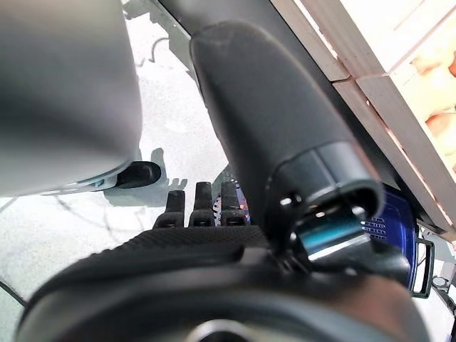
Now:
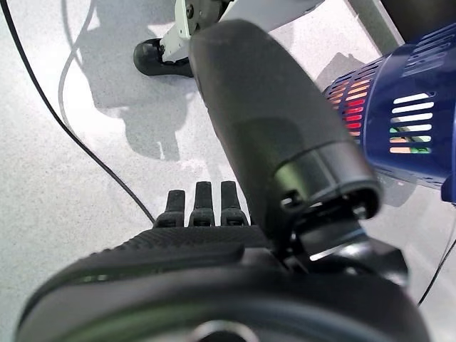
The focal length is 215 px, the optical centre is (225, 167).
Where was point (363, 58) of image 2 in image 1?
hidden
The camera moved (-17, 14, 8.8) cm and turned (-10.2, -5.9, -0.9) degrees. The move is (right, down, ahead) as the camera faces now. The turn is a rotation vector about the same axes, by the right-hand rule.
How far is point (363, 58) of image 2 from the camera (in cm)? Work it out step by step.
Match in image 1: hidden, so can't triangulate
Estimated depth ≈ 46.0 cm
